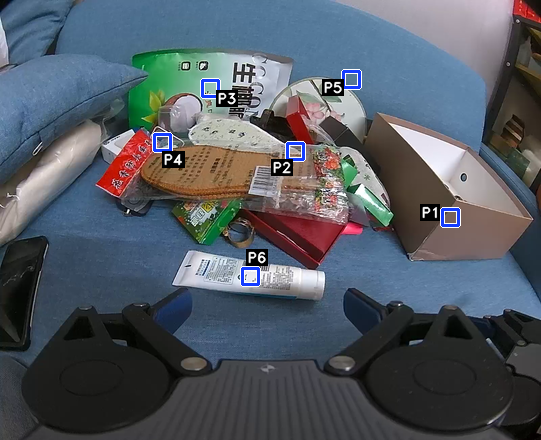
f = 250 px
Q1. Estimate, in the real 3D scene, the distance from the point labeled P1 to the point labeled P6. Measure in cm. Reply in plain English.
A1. approx 25.2 cm

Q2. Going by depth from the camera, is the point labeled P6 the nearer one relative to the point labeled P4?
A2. Yes

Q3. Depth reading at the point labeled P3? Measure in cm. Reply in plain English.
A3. Its depth is about 38.0 cm.

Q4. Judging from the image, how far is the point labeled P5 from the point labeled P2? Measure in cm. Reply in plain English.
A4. I'd say 28.7 cm.

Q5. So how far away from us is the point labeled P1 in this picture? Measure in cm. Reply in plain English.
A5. Roughly 25.4 cm.

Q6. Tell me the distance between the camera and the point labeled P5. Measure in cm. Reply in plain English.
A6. That's 40.8 cm.

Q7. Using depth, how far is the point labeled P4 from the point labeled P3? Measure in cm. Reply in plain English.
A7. About 14.5 cm, straight-line.

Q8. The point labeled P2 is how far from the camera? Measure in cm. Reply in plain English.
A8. Close to 26.3 cm.

